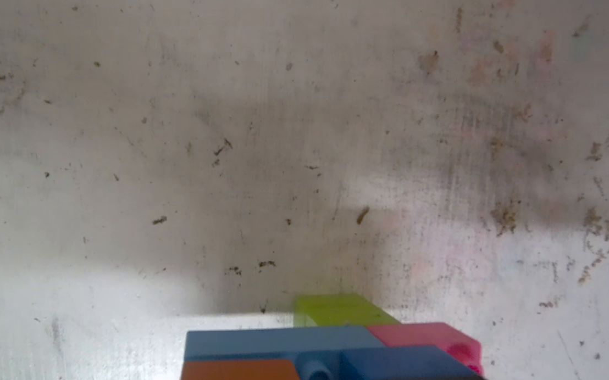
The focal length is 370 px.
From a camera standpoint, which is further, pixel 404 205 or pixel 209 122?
pixel 404 205

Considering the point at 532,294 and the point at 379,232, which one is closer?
the point at 379,232

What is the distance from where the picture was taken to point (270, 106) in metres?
0.163

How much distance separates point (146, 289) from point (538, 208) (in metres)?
0.190

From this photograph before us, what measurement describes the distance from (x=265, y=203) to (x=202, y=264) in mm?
38

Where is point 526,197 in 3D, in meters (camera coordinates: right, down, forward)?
(0.104, 0.005, 0.199)

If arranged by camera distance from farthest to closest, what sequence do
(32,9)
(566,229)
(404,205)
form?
(566,229)
(404,205)
(32,9)

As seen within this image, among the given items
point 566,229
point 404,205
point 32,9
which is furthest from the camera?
point 566,229

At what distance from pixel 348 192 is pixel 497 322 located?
0.100 m

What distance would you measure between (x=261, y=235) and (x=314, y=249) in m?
0.025

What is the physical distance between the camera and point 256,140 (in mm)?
162

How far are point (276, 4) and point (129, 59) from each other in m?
0.065

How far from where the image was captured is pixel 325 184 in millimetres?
171

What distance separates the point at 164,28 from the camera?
151 millimetres

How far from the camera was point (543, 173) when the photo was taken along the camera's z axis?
0.660ft

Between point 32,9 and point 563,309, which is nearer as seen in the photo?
point 32,9

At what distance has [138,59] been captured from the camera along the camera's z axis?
14.8 cm

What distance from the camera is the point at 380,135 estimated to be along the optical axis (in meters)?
0.178

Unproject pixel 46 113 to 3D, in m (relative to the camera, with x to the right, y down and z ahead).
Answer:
(-0.105, -0.030, 0.137)

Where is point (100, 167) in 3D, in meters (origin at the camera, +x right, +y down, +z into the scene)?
(-0.086, -0.009, 0.143)

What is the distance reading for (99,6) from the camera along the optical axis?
144mm

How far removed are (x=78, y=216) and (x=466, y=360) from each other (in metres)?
0.159

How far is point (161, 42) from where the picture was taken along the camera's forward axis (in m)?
0.150
